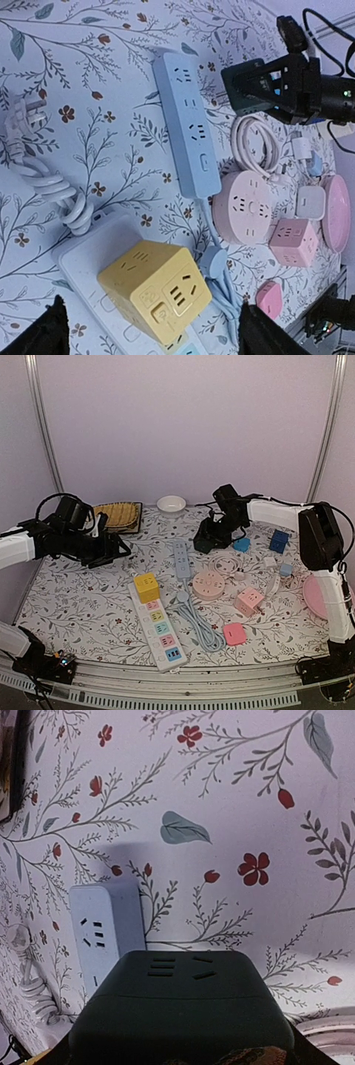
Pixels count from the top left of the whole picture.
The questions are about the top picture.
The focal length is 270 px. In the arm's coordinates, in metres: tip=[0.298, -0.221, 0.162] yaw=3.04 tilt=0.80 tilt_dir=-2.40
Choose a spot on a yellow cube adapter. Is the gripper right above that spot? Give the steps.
Yellow cube adapter: at (155, 291)
Going straight down, the gripper lands at: (63, 265)
Offset right in the image ≈ 0.049 m
Offset up in the image ≈ -0.013 m
Image right, in the arm's axes = (cos(yaw), sin(yaw)) = (cos(3.04), sin(3.04)) = (-0.995, 0.101)
Image up, in the arm's axes = (-sin(yaw), cos(yaw)) = (-0.101, -0.995)
Move = offset right * image right + offset up * image up = 0.049 * (-0.995, 0.101) + (-0.013) * (-0.101, -0.995) = (-0.047, 0.018) m
Goal = tip + move = (0.298, -0.221) + (-0.047, 0.018) = (0.251, -0.203) m
Length of the move = sqrt((-0.047)^2 + 0.018^2) = 0.050 m
Lined up (within 0.02 m)? 0.050 >= 0.02, so no
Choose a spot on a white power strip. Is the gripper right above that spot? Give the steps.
White power strip: at (96, 262)
Going straight down, the gripper lands at: (63, 265)
Offset right in the image ≈ 0.029 m
Offset up in the image ≈ 0.001 m
Image right, in the arm's axes = (cos(yaw), sin(yaw)) = (cos(3.04), sin(3.04)) = (-0.995, 0.101)
Image up, in the arm's axes = (-sin(yaw), cos(yaw)) = (-0.101, -0.995)
Move = offset right * image right + offset up * image up = 0.029 * (-0.995, 0.101) + 0.001 * (-0.101, -0.995) = (-0.029, 0.002) m
Goal = tip + move = (0.298, -0.221) + (-0.029, 0.002) = (0.269, -0.219) m
Length of the move = sqrt((-0.029)^2 + 0.002^2) = 0.029 m
Lined up (within 0.02 m)? 0.029 >= 0.02, so no
